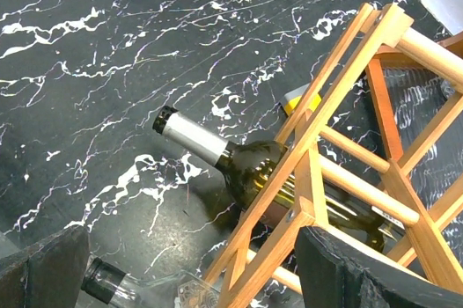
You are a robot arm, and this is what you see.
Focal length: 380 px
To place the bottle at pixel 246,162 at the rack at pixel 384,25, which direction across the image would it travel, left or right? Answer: right
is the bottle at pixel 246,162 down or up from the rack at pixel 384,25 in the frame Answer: down
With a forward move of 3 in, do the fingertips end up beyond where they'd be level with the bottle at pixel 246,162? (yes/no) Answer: no
